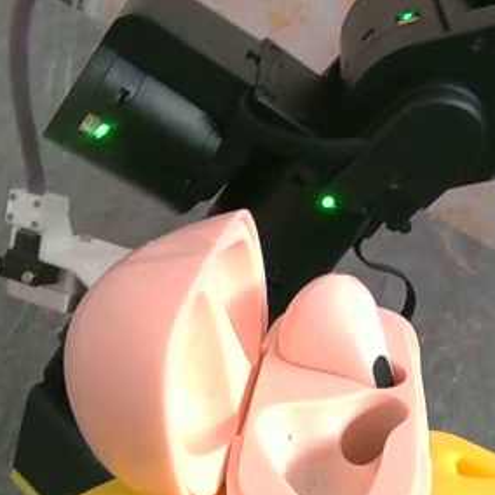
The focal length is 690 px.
1. Taking x as the pixel column, increasing rightward, which object would argmin over x return: the salmon-pink earbud located at x=330, y=330 or the lid?
The lid.
2. Suppose the salmon-pink earbud located at x=330, y=330 gets carried past the lid to its far side. Would it go left or right across the image?
Left.
